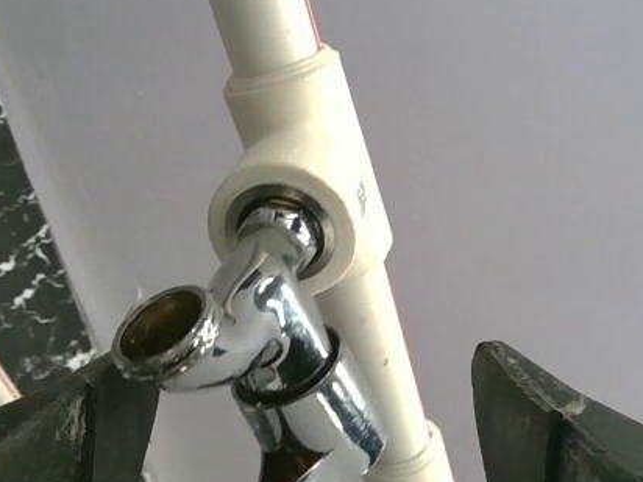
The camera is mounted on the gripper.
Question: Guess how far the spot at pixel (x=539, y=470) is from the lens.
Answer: 9.6 centimeters

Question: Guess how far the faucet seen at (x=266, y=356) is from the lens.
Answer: 13.7 centimeters

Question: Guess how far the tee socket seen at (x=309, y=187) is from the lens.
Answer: 16.4 centimeters

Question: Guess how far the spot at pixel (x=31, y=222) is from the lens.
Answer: 66.1 centimeters

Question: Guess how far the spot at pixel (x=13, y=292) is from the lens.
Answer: 61.6 centimeters

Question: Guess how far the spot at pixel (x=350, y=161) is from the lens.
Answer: 17.7 centimeters

